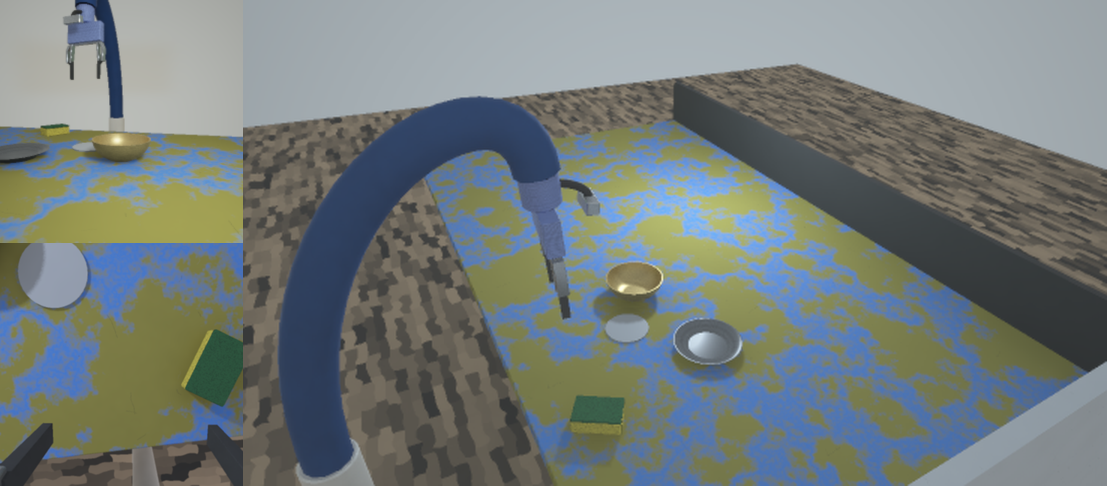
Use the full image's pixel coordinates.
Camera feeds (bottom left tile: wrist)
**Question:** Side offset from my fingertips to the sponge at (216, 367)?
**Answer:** Right: 11.5 cm

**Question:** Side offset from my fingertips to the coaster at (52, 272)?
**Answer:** Left: 10.9 cm

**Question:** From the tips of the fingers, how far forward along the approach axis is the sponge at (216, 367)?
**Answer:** 17.3 cm

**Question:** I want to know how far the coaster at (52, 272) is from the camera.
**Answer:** 35.6 cm

